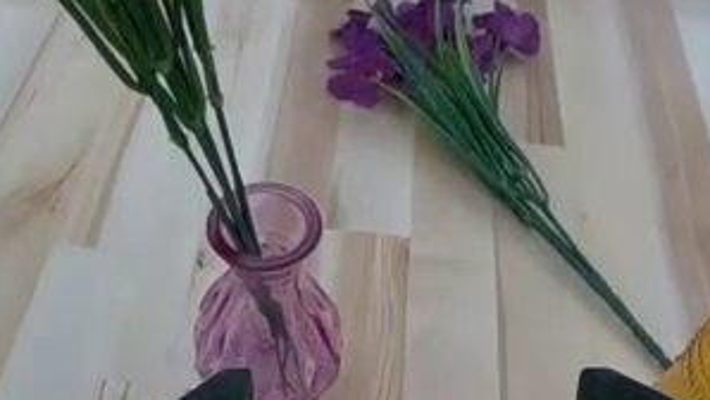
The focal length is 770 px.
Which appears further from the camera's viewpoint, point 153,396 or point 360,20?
point 360,20

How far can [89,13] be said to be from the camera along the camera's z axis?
18.7 centimetres

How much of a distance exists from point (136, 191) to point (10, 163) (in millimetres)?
71

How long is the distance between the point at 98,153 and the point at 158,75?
23.1 cm

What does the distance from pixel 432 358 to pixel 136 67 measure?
0.676 feet

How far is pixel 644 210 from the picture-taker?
42.8 cm

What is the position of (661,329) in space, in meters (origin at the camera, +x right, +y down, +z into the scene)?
(0.150, 0.064, 0.376)

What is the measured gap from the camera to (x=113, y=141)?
42.7 centimetres

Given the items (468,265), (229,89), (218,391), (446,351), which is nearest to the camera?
(218,391)

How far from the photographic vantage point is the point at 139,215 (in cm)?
39.5

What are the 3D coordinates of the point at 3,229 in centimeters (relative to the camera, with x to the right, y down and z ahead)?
(-17.6, 1.5, 38.2)

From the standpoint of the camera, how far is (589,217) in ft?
1.384

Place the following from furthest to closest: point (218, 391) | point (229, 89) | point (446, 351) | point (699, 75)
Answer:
point (699, 75) → point (229, 89) → point (446, 351) → point (218, 391)

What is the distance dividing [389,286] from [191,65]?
19.5cm

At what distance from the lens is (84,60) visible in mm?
471

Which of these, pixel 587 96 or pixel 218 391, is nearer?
pixel 218 391

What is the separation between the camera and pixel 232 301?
0.280 meters

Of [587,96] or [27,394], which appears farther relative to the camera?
[587,96]

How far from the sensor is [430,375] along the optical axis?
1.141 ft

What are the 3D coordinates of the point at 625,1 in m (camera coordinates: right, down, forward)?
(0.191, -0.139, 0.562)

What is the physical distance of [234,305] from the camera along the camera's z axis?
11.06 inches

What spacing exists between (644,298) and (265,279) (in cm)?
22.1

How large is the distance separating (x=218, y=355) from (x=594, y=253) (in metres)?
0.212
